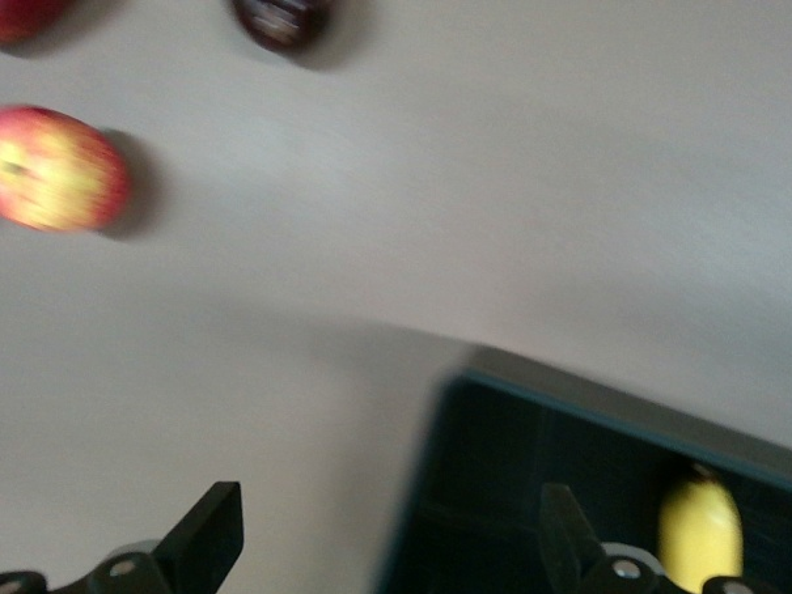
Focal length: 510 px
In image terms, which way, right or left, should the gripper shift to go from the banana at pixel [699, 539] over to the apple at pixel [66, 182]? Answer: Left
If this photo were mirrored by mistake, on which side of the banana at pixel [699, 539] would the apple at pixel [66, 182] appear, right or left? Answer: Right
